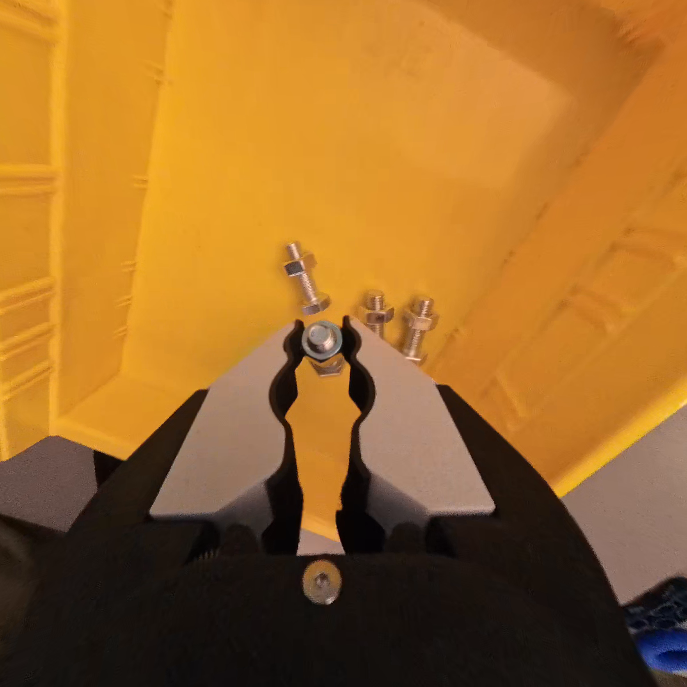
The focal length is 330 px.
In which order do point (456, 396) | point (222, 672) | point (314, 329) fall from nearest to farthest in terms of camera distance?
1. point (222, 672)
2. point (456, 396)
3. point (314, 329)

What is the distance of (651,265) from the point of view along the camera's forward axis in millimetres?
105

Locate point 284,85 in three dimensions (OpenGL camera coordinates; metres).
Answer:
(-0.026, 0.111, -0.145)

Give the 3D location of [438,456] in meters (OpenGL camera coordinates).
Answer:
(0.021, -0.026, -0.075)

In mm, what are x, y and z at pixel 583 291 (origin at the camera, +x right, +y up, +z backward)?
(86, 18, -124)

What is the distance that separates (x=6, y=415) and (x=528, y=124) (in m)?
0.270

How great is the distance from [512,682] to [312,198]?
6.76 inches

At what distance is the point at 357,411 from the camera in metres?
0.225

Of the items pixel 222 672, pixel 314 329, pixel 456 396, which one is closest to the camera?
pixel 222 672

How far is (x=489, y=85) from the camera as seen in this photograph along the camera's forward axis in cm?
14.2

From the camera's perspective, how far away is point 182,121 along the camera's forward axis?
0.153m

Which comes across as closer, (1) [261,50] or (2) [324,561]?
(2) [324,561]

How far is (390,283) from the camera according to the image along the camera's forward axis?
182mm

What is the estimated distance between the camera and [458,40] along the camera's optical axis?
13.6 centimetres

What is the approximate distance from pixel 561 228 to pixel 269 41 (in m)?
0.145

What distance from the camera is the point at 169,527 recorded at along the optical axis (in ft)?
0.194

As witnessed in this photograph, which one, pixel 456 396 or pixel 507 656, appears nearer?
pixel 507 656

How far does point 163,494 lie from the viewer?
0.210ft

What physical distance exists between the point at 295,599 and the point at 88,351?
0.196 metres

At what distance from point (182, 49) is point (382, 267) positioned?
5.08 inches

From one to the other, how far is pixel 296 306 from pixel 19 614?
0.392m

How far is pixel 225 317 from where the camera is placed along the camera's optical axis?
198 mm
